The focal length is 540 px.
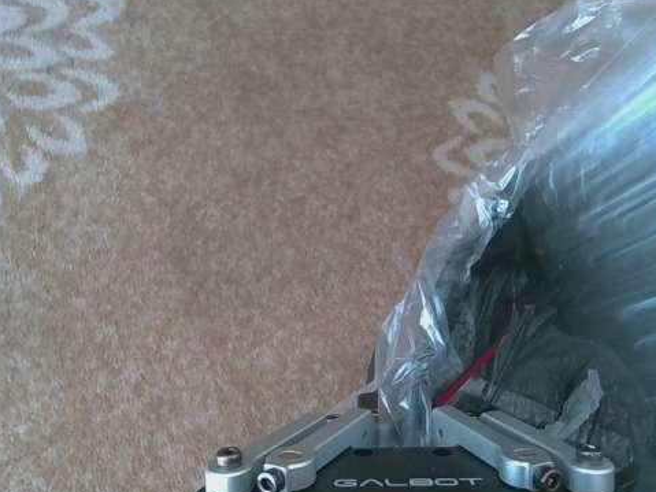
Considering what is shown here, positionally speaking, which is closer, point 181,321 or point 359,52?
point 181,321

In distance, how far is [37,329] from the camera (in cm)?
43.1

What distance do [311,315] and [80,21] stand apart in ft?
1.151

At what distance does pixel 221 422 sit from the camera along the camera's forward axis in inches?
16.52

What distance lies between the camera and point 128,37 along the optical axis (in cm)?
52.3

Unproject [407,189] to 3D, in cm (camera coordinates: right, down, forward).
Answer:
(7.3, -5.1, 49.7)

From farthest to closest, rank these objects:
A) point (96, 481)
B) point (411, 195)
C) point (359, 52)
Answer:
point (359, 52)
point (411, 195)
point (96, 481)

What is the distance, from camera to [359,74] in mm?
532

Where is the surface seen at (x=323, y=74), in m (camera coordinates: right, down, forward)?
(-0.003, -0.164, 0.529)

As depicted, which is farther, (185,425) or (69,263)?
(69,263)

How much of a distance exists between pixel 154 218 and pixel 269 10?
240mm

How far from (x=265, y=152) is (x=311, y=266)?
11.4 centimetres

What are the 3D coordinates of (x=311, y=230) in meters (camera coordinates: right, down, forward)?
(-0.014, -0.013, 0.476)

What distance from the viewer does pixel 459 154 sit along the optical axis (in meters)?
0.513

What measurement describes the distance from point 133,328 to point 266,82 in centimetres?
25.4

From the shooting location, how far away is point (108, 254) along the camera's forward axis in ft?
1.496

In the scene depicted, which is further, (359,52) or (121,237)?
(359,52)

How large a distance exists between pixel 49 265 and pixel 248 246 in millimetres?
159

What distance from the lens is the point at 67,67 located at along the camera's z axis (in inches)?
20.00

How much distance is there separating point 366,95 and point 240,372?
0.931 ft

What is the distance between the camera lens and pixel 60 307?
1.439ft

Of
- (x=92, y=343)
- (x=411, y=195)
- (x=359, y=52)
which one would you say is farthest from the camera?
(x=359, y=52)

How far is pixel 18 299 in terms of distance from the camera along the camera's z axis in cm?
43.8
